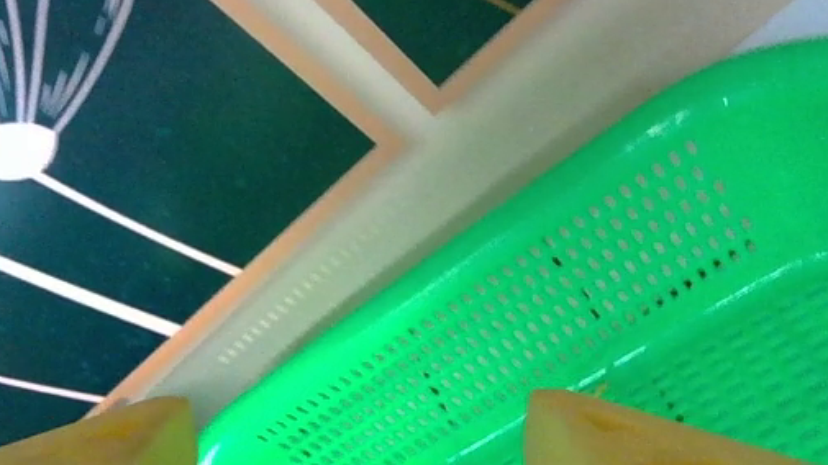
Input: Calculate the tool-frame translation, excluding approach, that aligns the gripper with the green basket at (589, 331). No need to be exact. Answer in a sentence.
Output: To line the gripper up with the green basket at (589, 331) in its own frame, it should move 11 cm to the right and 11 cm down.
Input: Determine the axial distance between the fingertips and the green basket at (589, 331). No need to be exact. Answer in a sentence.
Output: Measured along the approach axis, the fingertips are short of the green basket at (589, 331) by 16 cm.
